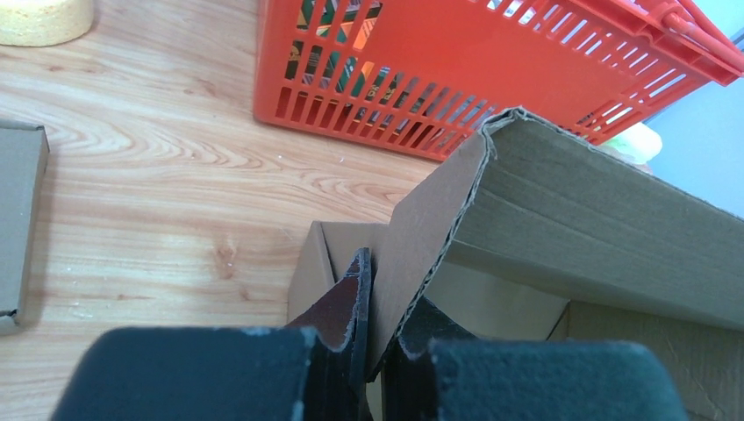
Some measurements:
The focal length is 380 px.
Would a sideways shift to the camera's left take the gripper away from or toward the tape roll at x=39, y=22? toward
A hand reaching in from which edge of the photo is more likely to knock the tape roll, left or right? left
